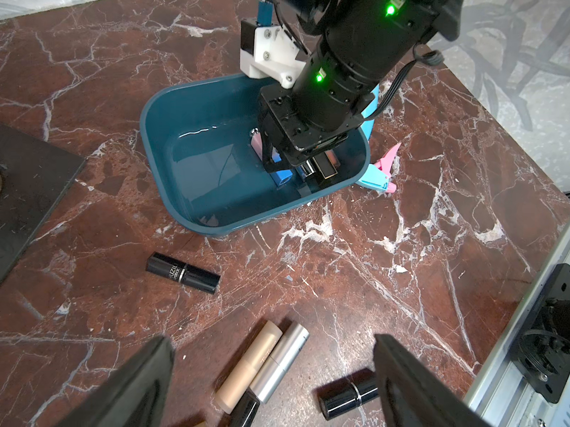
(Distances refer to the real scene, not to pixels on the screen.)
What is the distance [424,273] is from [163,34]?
0.50 meters

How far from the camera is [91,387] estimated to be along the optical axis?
208mm

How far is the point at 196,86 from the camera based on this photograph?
0.860ft

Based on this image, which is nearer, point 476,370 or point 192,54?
point 476,370

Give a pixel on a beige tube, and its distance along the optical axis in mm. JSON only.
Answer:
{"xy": [248, 365], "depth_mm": 235}

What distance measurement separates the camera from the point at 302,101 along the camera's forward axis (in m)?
0.21

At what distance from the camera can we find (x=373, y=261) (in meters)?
0.33

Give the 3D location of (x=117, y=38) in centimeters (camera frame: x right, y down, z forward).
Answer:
(-24.2, -23.6, 32.8)

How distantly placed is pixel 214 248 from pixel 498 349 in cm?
39.6

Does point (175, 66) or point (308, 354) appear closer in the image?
point (308, 354)

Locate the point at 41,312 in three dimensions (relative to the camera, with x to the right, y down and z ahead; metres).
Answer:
(-0.232, 0.089, 0.214)

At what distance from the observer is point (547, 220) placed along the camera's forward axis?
0.45 metres

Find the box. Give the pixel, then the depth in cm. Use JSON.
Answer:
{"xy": [204, 167], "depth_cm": 30.0}

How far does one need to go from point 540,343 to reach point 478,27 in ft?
1.82

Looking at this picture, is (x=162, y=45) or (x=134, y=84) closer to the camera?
(x=134, y=84)

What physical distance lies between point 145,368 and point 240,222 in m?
0.16

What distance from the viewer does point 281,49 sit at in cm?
23.3

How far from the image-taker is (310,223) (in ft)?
1.05

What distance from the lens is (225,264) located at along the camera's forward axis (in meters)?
0.28
